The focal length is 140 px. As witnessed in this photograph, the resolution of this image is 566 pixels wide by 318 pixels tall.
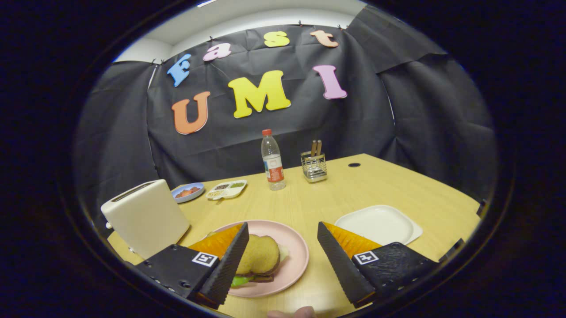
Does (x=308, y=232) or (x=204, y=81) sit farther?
(x=204, y=81)

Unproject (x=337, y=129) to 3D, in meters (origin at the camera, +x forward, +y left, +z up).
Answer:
(0.828, -0.310, 0.230)

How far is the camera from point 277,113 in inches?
31.17

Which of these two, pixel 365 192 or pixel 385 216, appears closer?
pixel 385 216

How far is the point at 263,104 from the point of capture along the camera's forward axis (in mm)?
775

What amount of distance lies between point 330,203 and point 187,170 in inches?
35.69

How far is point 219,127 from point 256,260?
833mm

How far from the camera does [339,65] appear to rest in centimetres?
70.0

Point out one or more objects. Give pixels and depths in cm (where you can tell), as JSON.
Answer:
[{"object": "greens", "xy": [241, 280]}, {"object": "toaster", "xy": [146, 219]}, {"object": "bread", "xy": [258, 255], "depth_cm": 14.2}, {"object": "table", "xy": [335, 194], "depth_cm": 36.0}, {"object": "plate", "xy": [297, 260], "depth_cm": 15.2}]

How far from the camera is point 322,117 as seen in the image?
2.637ft

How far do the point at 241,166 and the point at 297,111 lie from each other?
0.503 m

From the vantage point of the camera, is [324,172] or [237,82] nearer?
[324,172]

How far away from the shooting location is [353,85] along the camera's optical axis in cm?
73.9

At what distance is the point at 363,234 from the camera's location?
0.579 feet

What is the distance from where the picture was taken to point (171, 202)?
237 mm

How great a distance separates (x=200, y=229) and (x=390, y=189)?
49.9 cm

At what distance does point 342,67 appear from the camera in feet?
2.312

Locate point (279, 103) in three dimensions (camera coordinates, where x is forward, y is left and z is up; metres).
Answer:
(0.780, 0.047, 0.397)
